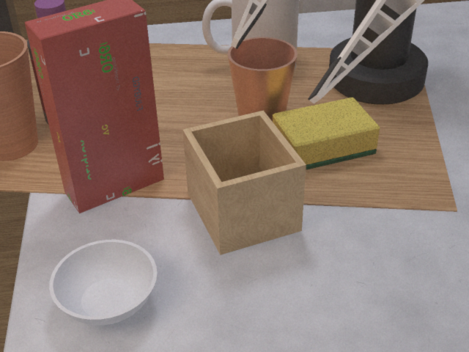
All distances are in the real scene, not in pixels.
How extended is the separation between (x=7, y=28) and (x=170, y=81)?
172.3cm

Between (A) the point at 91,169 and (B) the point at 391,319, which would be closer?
(B) the point at 391,319

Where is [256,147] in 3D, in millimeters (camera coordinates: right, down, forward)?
(22, -27, 640)

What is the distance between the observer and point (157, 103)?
0.781 meters

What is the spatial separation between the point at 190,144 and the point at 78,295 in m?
0.161

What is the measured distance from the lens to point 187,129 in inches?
23.70

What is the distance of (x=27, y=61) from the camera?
655 millimetres

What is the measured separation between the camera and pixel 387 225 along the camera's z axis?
0.613 meters

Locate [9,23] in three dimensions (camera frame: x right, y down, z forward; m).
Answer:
(-0.791, -0.536, 2.319)

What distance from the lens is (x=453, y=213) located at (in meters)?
0.625

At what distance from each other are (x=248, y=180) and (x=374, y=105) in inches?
11.14

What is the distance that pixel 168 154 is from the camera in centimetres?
70.2

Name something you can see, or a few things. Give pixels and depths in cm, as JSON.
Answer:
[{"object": "sponge", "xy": [329, 132], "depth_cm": 66.6}, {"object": "bowl", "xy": [103, 281], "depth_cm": 55.9}]

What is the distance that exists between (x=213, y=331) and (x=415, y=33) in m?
0.570

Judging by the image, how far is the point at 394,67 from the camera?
0.763 meters

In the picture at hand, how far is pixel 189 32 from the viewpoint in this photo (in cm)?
92.5

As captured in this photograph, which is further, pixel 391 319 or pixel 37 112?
pixel 37 112
